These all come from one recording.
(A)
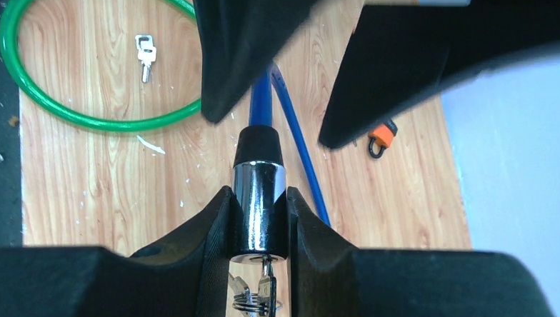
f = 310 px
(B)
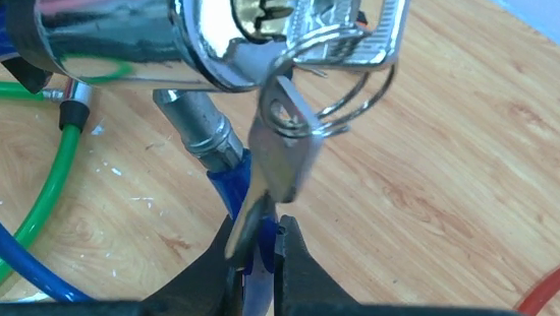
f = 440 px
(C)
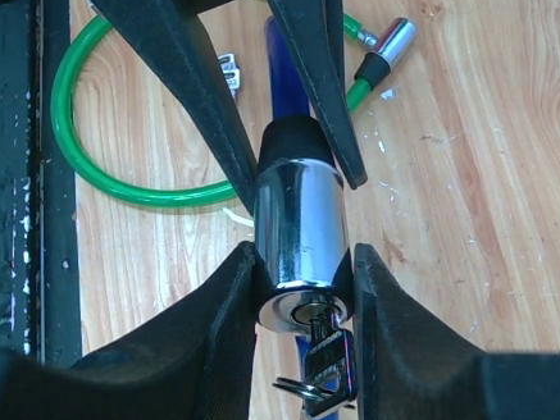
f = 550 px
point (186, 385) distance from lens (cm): 7
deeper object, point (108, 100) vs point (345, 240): point (108, 100)
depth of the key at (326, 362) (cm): 12
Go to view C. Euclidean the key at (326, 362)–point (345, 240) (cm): 3
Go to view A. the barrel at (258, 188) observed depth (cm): 13
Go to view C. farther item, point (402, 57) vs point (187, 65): point (402, 57)
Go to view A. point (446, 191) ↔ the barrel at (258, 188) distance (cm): 59
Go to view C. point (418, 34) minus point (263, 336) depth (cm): 5
